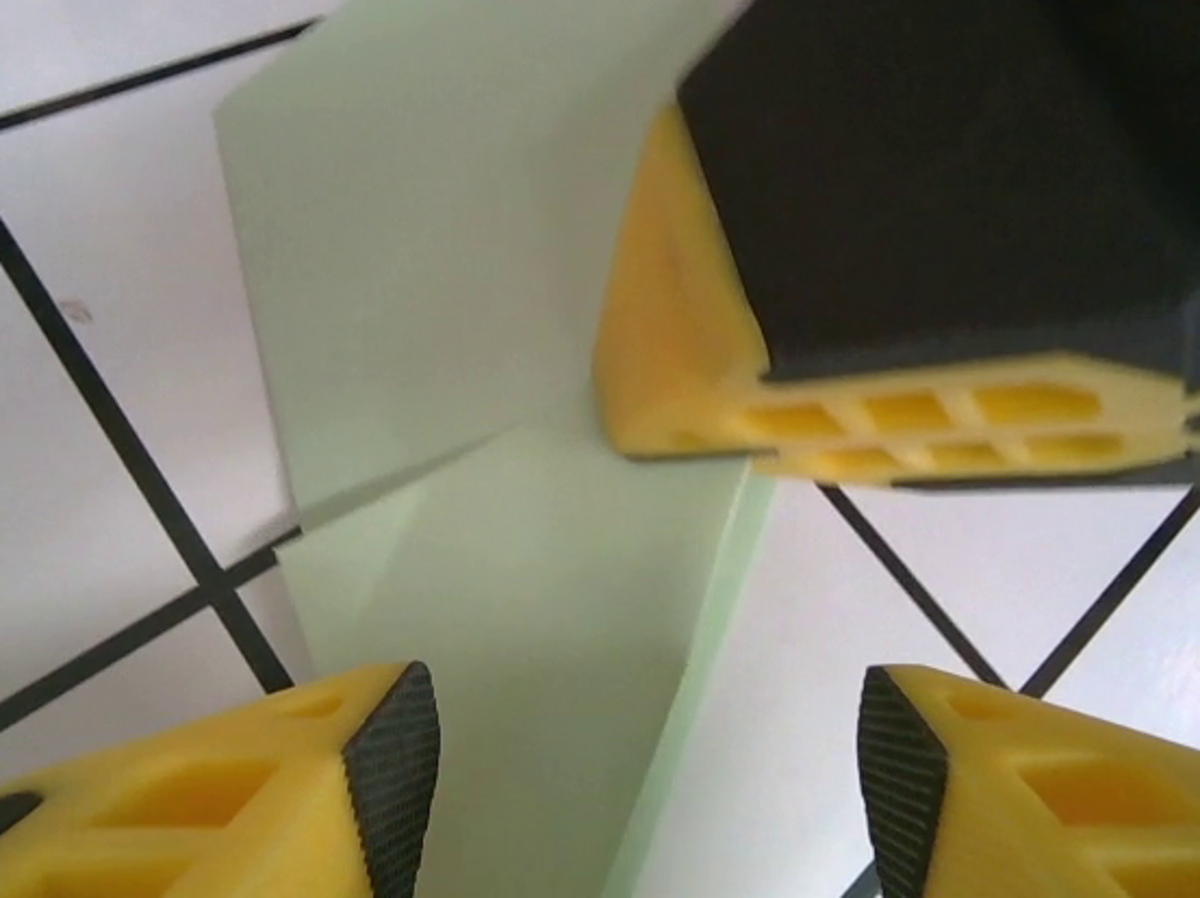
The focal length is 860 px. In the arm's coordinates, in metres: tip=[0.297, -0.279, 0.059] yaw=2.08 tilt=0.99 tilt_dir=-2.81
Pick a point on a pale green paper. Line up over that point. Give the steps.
Pale green paper: pixel (406, 181)
Spot straight below the gripper: (565, 754)
Gap right in the image ≈ -0.039 m
Gap up in the image ≈ 0.107 m
Image right, in the arm's axes = (cos(yaw), sin(yaw)) = (cos(2.08), sin(2.08)) = (-0.487, 0.873)
Image up, in the arm's axes = (-sin(yaw), cos(yaw)) = (-0.873, -0.487)
Move = gap right × image right + gap up × image up = -0.039 × (-0.487, 0.873) + 0.107 × (-0.873, -0.487) = (-0.074, -0.086) m
Goal = tip + move = (0.297, -0.279) + (-0.074, -0.086) = (0.223, -0.365) m
Distance to move = √((-0.074)² + (-0.086)²) = 0.113 m
Lined up before moving (within 0.02 m)? 0.113 ≥ 0.02, so no
